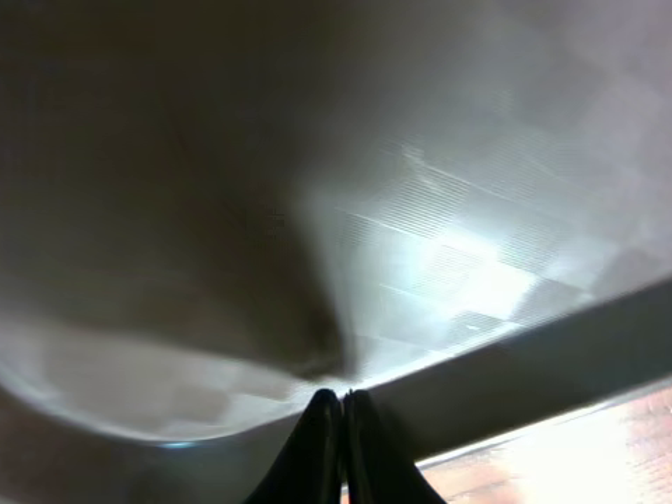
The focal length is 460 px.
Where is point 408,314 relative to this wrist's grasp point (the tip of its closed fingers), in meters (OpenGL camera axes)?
(0.015, 0.021, 0.002)

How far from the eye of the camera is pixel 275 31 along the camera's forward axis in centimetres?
6.5

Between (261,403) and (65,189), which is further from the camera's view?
(261,403)

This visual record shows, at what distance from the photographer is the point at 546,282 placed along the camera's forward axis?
3.75 inches

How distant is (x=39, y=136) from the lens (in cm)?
6.9

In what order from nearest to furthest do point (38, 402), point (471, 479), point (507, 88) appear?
point (507, 88)
point (38, 402)
point (471, 479)

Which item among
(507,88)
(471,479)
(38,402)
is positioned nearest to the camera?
(507,88)

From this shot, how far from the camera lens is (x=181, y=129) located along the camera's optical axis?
7.1 cm

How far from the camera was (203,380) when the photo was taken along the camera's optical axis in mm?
96

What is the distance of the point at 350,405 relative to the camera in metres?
0.083

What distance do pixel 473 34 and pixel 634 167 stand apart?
0.133 feet

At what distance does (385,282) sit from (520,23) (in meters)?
0.049

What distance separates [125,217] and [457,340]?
2.78 inches

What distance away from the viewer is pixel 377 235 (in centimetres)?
8.3

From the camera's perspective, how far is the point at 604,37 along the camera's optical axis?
0.070 m

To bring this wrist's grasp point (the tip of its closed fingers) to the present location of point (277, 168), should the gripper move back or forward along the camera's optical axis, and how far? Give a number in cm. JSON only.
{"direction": "back", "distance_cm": 2.0}

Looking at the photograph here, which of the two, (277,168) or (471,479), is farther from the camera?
(471,479)

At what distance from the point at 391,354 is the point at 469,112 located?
0.052 meters

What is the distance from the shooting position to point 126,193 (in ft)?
0.246

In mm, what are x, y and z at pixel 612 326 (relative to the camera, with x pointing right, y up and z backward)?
(64, -17, -105)

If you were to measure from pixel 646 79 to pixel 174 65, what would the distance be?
0.075 meters

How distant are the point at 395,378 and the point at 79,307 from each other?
0.067m

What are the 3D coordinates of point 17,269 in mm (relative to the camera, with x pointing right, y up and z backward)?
(-56, -3, -79)

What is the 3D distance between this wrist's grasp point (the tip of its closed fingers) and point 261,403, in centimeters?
1.8

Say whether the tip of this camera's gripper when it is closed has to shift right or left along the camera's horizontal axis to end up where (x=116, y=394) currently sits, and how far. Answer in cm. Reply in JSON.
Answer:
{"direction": "left", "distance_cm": 4.6}

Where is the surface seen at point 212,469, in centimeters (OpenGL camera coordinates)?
(-2.8, -4.9, -10.2)

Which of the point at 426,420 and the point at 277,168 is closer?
the point at 277,168
